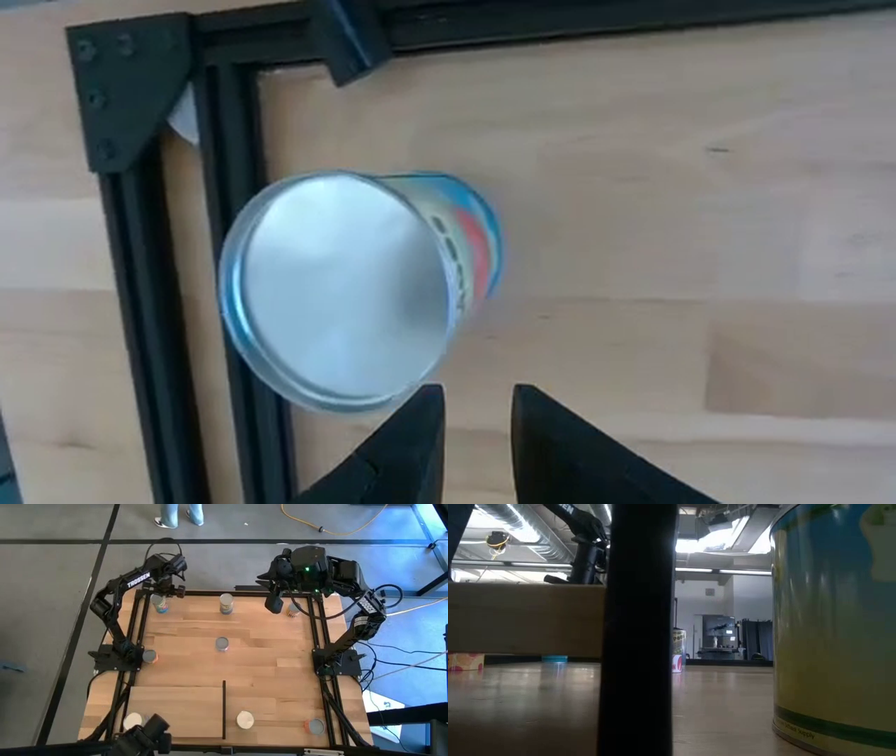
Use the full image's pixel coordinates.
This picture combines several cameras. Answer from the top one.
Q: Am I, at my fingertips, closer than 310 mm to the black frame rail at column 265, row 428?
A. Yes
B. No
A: A
